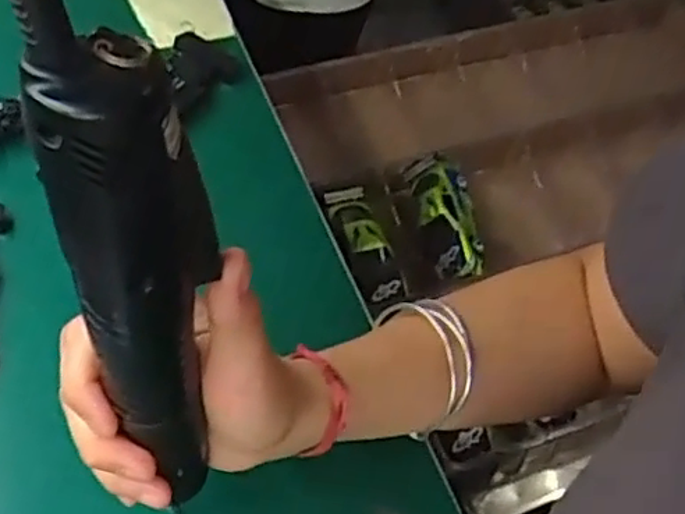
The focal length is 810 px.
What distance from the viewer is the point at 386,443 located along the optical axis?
388mm

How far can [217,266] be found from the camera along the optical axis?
24.9 cm

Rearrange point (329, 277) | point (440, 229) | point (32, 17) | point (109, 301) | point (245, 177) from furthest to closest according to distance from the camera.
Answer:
point (440, 229) > point (329, 277) > point (245, 177) > point (109, 301) > point (32, 17)

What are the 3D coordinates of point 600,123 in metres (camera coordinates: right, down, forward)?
(0.267, -0.139, 0.875)

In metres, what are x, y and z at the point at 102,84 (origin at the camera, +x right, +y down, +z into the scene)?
(-0.058, -0.042, 0.192)

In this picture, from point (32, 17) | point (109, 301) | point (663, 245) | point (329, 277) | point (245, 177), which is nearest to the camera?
point (32, 17)

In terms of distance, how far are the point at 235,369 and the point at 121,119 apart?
0.116 meters

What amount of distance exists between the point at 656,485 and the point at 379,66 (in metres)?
0.651

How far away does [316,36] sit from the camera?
2.996 ft

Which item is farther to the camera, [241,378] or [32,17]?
[241,378]

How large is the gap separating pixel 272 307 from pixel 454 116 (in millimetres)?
362

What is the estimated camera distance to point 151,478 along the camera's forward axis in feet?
0.957

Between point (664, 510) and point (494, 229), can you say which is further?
point (494, 229)

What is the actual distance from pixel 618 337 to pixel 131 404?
0.259 meters

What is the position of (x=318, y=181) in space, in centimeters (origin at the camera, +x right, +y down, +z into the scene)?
(-2.3, -7.0, 75.2)

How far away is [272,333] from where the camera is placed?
0.644 meters

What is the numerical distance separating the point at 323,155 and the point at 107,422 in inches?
20.47

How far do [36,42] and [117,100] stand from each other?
23 millimetres

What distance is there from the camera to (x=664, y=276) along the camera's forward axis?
0.334 m

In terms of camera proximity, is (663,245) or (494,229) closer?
(663,245)

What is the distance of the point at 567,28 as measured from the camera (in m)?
0.952

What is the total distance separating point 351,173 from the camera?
772mm

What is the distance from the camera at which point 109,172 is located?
0.644 feet
